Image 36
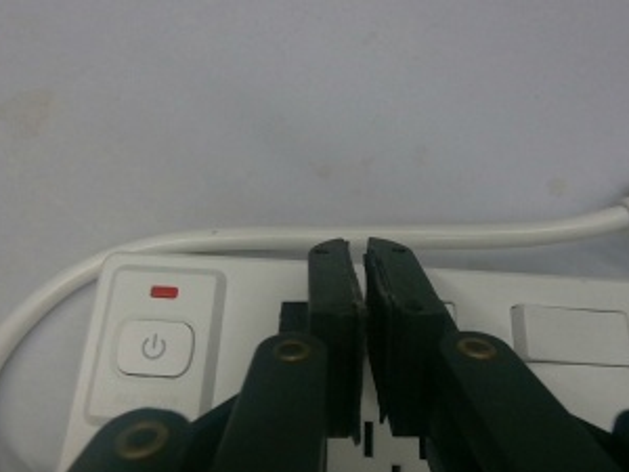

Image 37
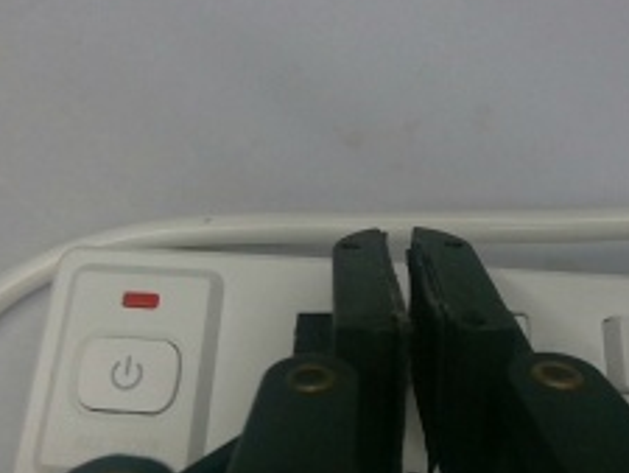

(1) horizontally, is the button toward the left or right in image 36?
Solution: Left
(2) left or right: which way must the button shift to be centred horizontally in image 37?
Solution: Right
